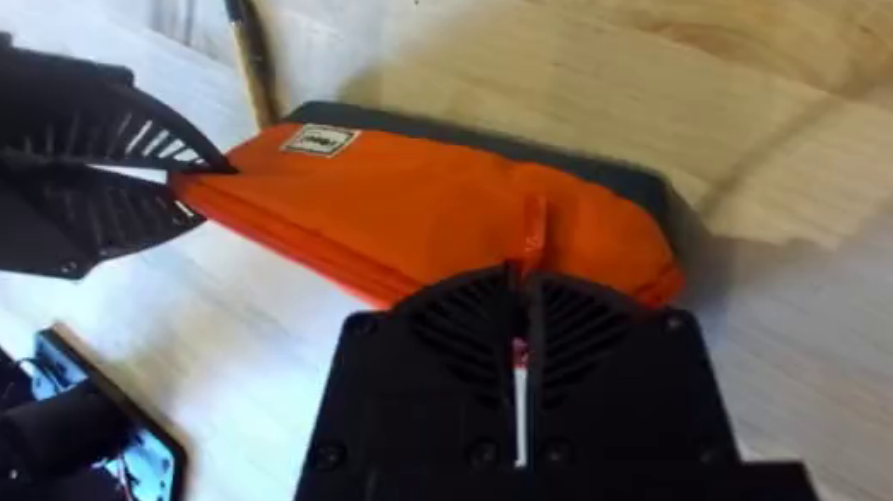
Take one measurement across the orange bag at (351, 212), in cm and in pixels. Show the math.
Real size ≈ 20.9 cm
Opposite edges: (171, 178), (679, 274)
Size in the image = √((679 - 171)² + (274 - 178)²) = 517 px
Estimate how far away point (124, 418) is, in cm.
49.2
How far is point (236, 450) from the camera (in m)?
0.44
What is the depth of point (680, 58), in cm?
24.8
